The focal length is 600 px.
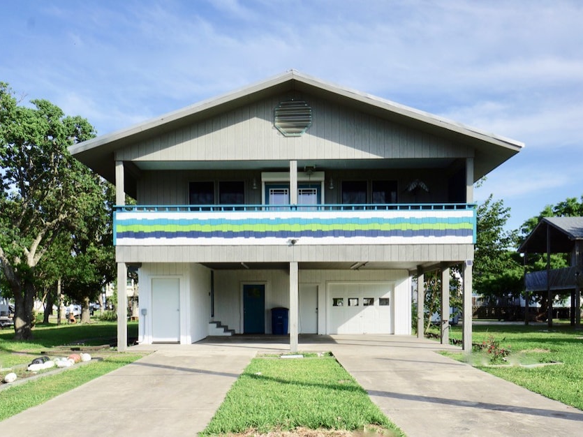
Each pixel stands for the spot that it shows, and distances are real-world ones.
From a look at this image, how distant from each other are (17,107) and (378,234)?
45.6 feet

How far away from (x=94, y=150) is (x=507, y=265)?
27995mm

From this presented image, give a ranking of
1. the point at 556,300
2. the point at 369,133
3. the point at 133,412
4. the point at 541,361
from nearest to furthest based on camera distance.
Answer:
the point at 133,412
the point at 541,361
the point at 369,133
the point at 556,300

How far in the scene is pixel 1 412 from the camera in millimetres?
8320

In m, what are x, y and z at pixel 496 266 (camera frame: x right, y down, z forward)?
(11.16, 2.60, 32.84)

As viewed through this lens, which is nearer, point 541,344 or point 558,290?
point 541,344

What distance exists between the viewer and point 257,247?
16.9m

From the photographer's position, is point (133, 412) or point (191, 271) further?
point (191, 271)

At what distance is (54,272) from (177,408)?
19.8 meters

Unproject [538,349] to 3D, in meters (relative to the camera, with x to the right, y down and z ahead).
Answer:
(7.33, 3.88, 17.93)

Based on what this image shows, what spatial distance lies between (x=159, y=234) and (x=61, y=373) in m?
5.40

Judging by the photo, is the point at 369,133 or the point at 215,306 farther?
the point at 215,306

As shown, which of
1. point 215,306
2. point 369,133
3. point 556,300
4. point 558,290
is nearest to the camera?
point 369,133

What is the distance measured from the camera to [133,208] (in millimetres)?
17351

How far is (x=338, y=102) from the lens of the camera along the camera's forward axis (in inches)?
685

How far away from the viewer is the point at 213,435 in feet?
23.0

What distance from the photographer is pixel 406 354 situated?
15.8 m

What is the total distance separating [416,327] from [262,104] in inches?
482

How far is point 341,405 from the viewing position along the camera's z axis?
8552 mm

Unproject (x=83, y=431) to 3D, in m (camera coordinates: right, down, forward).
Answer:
(-2.57, 2.63, 7.36)

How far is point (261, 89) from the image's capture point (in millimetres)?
16629

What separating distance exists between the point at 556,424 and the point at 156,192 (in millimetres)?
15132

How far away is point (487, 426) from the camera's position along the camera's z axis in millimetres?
7556
